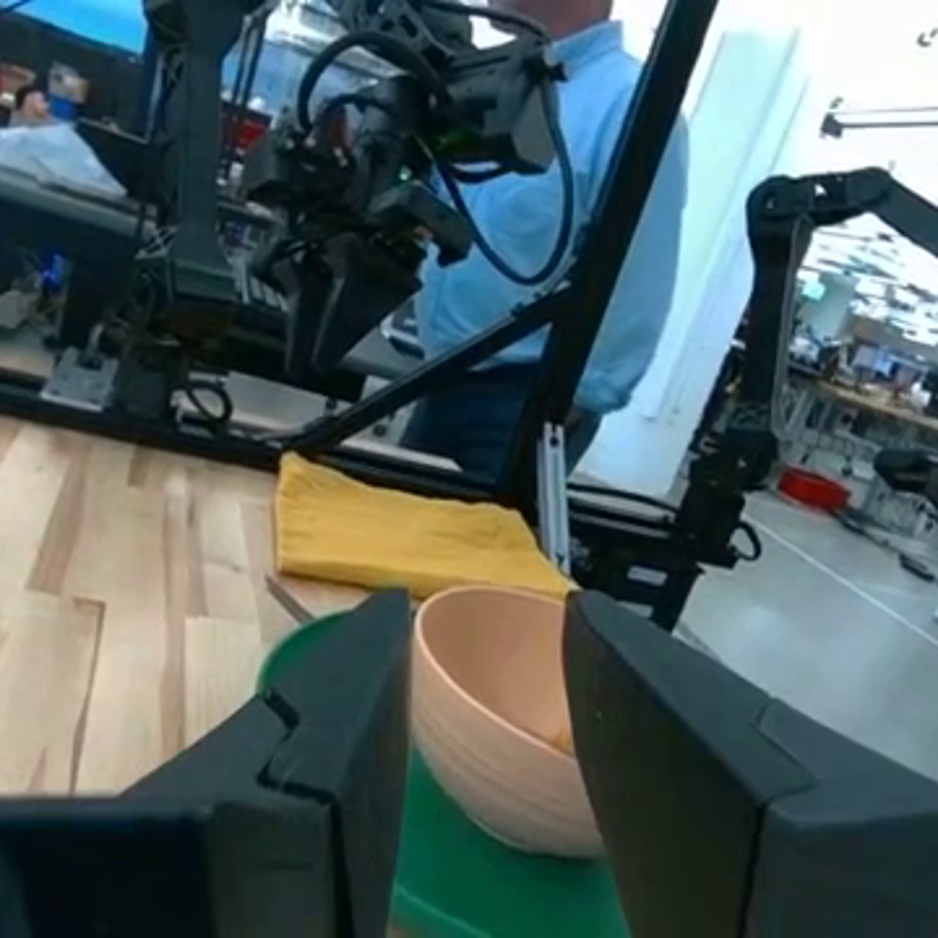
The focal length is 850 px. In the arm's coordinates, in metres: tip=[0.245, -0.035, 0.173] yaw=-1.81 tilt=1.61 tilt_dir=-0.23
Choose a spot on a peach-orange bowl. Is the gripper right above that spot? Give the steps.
Peach-orange bowl: at (472, 634)
Spot straight below the gripper: below the image
Gap right in the image ≈ 0.065 m
Gap up in the image ≈ 0.275 m
Image right, in the arm's axes = (cos(yaw), sin(yaw)) = (cos(-1.81), sin(-1.81)) = (-0.237, -0.972)
Image up, in the arm's axes = (-sin(yaw), cos(yaw)) = (0.972, -0.237)
Move = gap right · image right + gap up · image up = 0.065 · (-0.237, -0.972) + 0.275 · (0.972, -0.237) = (0.252, -0.128) m
Target = tip + move = (0.245, -0.035) + (0.252, -0.128) = (0.497, -0.163) m
Distance to move = √(0.252² + (-0.128)²) = 0.283 m
Lined up (within 0.02 m)? 0.283 ≥ 0.02, so no
